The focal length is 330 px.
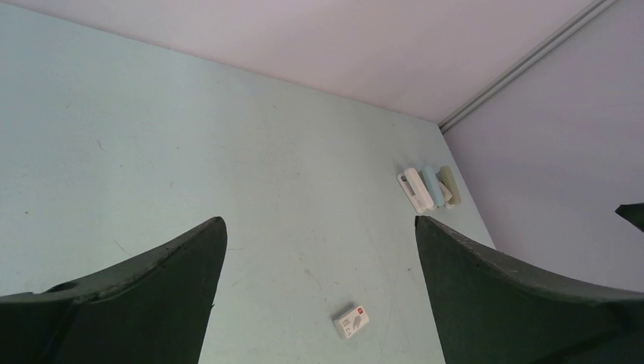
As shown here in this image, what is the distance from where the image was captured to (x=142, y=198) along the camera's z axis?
1.467 feet

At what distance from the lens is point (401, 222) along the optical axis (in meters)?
0.72

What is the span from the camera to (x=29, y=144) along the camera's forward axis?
406 millimetres

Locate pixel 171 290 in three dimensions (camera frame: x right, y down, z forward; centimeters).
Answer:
(-4.5, 3.2, 9.5)

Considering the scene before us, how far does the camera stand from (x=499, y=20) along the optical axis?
0.74 m

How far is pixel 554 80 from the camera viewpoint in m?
0.83

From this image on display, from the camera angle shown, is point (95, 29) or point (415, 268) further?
point (415, 268)

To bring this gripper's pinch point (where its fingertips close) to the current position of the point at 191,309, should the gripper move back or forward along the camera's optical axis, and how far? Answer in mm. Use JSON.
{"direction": "back", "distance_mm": 40}

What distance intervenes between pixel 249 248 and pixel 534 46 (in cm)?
88.0

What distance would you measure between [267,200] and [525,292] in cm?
50.8

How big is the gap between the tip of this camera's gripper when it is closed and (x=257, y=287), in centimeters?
36.3

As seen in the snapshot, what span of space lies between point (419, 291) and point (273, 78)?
548 mm

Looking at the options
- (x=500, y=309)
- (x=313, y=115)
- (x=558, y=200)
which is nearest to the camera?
(x=500, y=309)

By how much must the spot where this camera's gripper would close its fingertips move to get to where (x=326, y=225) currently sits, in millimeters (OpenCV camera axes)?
(6, 60, 450)

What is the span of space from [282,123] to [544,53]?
0.72m

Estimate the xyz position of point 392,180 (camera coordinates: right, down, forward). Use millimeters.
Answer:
(163, -7, 776)

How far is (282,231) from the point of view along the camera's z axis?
0.54 metres

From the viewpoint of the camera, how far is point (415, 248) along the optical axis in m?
0.70

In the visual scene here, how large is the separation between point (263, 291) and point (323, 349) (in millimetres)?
124

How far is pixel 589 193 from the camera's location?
29.99 inches

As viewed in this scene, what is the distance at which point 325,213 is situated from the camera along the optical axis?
614 millimetres

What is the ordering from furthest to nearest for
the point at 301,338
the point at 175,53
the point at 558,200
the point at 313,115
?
the point at 558,200, the point at 313,115, the point at 175,53, the point at 301,338

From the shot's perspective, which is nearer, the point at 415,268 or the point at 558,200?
the point at 415,268

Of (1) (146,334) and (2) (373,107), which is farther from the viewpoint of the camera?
(2) (373,107)

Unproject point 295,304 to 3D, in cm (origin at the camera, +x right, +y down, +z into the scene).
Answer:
(-4.3, 18.3, 49.1)

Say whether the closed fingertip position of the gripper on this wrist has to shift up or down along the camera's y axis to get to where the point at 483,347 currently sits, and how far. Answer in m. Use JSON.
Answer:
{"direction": "down", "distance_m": 0.026}

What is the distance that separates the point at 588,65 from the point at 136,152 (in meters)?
0.99
